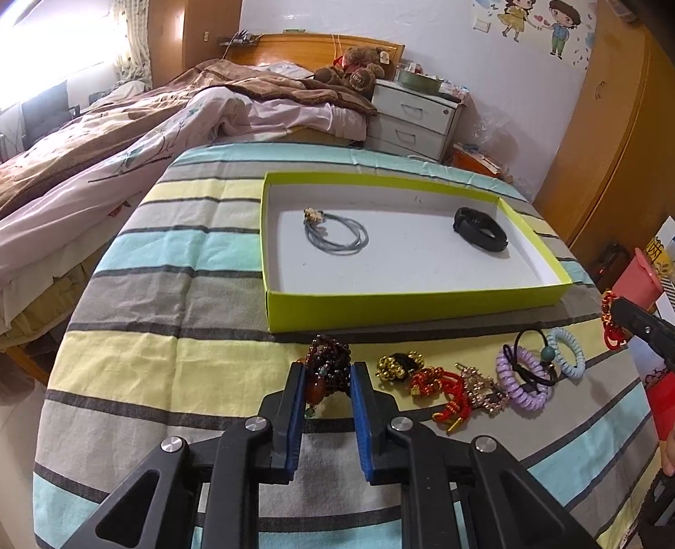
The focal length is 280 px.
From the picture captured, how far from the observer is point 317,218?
0.747ft

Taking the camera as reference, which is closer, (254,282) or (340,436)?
(340,436)

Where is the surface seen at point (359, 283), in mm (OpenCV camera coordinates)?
(15, 6, 194)

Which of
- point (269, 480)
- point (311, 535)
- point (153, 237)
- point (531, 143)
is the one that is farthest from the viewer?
point (531, 143)

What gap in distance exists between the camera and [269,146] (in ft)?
1.162

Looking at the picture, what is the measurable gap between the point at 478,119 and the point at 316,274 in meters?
1.621

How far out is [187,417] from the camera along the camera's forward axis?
4.36 inches

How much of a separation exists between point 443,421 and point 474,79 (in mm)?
1753

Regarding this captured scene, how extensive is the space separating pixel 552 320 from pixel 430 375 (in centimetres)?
17.2

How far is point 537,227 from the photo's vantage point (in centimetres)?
34.9

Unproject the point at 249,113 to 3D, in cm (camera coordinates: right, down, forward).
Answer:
(-27.1, -51.2, 73.8)

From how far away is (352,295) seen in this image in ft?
0.465

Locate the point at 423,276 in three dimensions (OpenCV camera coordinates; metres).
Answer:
(0.067, 0.001, 0.211)

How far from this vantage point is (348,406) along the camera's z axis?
0.437ft

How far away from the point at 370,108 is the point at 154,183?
40.47 inches

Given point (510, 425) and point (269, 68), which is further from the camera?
point (269, 68)

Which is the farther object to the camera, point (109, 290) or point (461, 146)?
point (461, 146)

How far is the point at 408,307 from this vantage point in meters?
0.160

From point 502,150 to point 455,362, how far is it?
5.489ft

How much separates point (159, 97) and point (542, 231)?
69.29 inches

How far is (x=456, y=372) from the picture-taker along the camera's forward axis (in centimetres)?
15.7

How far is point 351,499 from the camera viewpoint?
98 mm

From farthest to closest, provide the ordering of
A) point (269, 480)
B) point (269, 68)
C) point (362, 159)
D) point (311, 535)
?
point (269, 68) > point (362, 159) > point (311, 535) > point (269, 480)
